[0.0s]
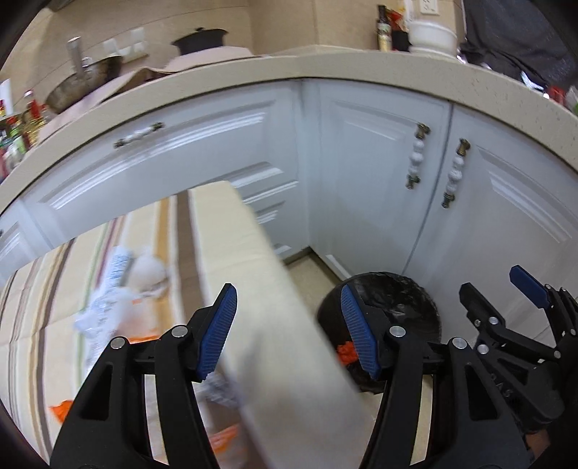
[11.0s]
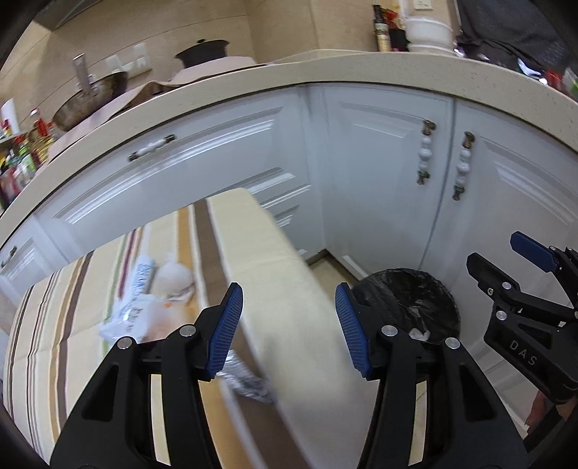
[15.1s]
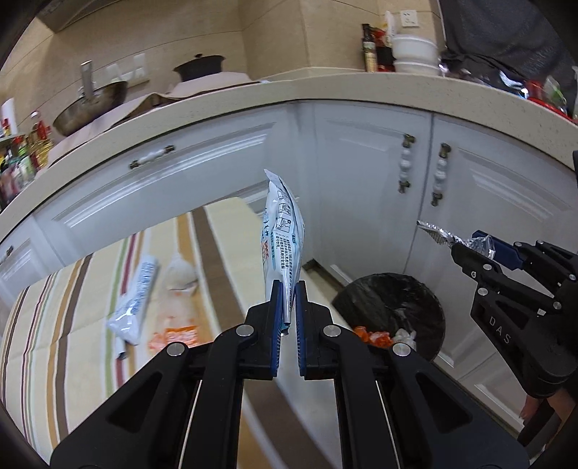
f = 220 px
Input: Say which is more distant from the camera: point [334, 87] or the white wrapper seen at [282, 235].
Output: Point [334, 87]
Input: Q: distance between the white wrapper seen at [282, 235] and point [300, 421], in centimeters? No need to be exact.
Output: 14 cm
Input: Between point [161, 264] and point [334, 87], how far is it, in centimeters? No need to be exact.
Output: 48 cm
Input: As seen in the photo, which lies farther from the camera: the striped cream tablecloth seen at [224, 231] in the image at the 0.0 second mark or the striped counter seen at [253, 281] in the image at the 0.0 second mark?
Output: The striped cream tablecloth
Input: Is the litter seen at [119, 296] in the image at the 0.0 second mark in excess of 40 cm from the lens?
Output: No
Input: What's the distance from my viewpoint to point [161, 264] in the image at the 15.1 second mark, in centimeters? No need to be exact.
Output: 29 cm
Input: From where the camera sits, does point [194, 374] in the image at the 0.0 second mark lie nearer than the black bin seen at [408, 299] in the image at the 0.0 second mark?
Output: Yes
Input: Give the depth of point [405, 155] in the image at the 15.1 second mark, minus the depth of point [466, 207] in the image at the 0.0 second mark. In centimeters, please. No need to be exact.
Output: 7 cm
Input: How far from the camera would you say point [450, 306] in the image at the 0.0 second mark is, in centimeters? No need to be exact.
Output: 36 cm
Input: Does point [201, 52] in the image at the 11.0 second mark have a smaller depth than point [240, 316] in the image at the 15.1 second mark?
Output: No
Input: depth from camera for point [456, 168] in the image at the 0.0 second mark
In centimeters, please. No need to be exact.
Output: 25 cm
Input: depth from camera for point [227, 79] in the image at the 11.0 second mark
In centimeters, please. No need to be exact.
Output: 39 cm
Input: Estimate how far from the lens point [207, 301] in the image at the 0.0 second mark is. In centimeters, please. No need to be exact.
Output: 20 cm
